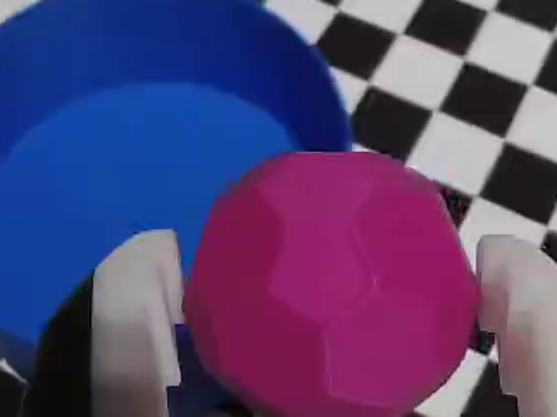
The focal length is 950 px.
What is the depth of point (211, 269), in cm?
11.8
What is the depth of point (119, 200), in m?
0.234
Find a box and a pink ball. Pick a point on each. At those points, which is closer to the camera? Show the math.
Box: at (100, 161), depth ~ 24.1 cm
Pink ball: at (333, 292), depth ~ 10.9 cm
Compare the depths: 10.9 < 24.1
Answer: pink ball
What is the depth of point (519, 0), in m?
0.285
